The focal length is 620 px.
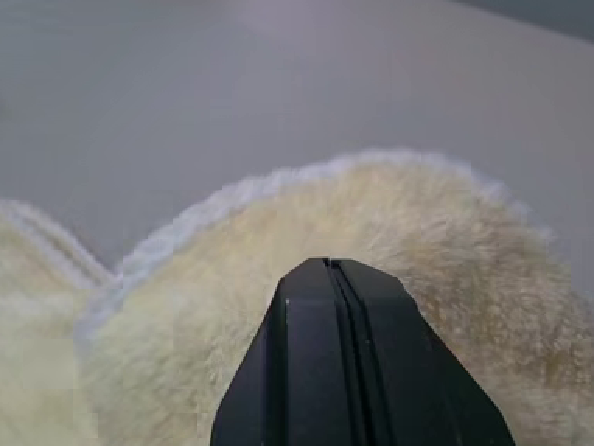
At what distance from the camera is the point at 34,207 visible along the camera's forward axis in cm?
31.2

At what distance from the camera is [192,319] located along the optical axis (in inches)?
4.64

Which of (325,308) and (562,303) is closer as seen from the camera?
(325,308)

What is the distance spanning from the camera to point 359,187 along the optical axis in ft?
0.425

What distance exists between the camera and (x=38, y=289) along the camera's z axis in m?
0.264

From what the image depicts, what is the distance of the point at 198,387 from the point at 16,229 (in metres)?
0.226

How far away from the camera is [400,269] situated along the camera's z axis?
11.4 cm

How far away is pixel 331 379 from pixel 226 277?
58mm

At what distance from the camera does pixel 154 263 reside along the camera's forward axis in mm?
133

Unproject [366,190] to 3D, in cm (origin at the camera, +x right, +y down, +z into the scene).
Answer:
(1.4, -0.7, 12.9)

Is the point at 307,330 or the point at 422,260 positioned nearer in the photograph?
the point at 307,330

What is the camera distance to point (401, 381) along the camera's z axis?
0.219 feet

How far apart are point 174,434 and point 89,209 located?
227mm

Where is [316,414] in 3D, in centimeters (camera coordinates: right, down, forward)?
(0.2, 2.0, 6.3)

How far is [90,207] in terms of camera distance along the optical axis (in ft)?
1.031

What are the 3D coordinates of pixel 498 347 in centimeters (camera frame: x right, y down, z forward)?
(3.6, 2.2, 11.1)

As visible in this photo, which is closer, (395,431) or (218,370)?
(395,431)

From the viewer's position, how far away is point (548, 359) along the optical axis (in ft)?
0.365

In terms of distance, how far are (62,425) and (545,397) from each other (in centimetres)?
15.9
